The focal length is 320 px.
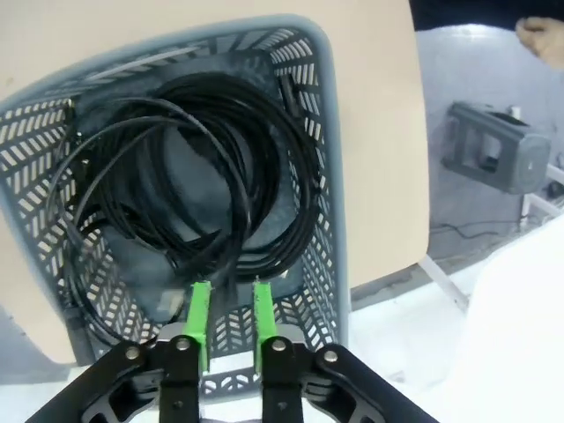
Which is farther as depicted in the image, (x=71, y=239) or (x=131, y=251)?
(x=131, y=251)

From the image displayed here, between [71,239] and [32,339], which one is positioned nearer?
[71,239]

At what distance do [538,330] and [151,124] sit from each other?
0.888 meters

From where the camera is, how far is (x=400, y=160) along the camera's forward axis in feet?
1.108

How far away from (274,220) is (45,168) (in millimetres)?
228

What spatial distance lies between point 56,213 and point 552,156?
234.1 centimetres

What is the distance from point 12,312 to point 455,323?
1741 millimetres

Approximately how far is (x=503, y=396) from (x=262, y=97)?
95.1 cm

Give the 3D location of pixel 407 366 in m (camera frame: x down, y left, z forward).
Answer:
(0.673, -0.572, 1.284)

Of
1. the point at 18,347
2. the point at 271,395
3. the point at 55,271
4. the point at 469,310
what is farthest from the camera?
the point at 18,347

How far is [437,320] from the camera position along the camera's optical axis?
58.17 inches

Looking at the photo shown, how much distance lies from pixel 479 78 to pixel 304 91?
144.9cm

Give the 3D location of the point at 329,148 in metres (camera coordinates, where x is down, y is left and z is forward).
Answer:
(-0.042, -0.028, 0.187)

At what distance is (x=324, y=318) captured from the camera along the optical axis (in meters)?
0.305

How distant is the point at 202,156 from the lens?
28.0 cm

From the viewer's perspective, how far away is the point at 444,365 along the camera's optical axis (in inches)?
49.41

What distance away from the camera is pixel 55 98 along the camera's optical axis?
0.622ft

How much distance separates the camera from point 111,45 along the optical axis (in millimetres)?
229

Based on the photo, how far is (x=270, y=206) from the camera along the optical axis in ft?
1.041

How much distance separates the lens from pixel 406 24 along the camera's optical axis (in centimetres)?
26.7

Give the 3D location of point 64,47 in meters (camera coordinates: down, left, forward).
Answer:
(-0.158, 0.201, 0.216)

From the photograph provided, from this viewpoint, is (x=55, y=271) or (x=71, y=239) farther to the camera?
(x=71, y=239)

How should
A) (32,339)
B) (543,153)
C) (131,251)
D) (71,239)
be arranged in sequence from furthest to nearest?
1. (543,153)
2. (32,339)
3. (131,251)
4. (71,239)
